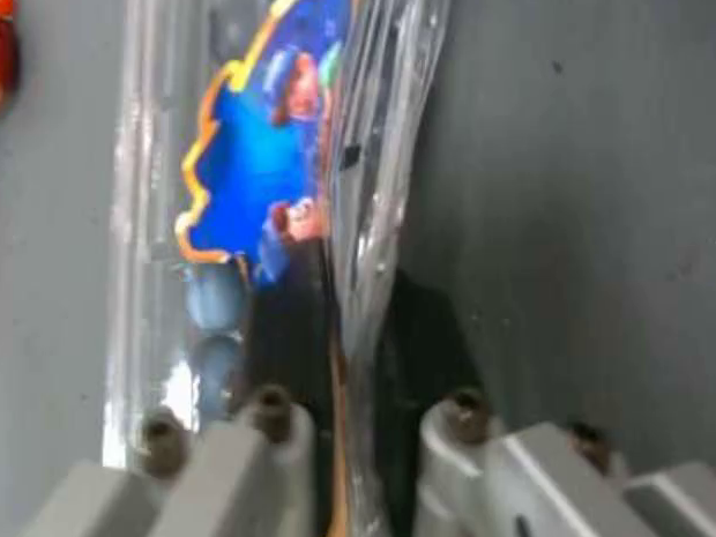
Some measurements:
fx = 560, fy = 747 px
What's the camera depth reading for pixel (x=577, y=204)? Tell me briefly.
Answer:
Looks like 0.123 m.
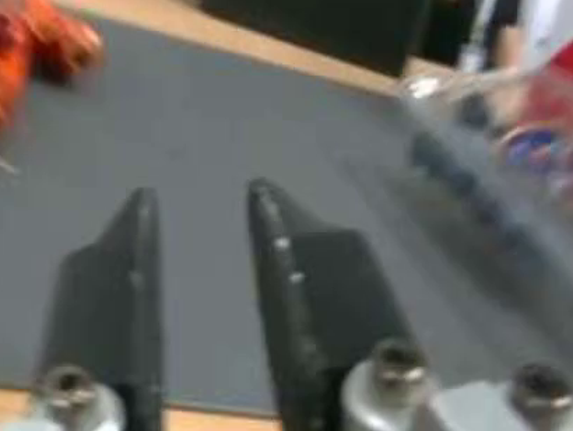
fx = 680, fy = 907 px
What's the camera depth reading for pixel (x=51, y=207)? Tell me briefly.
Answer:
Looks like 0.248 m.
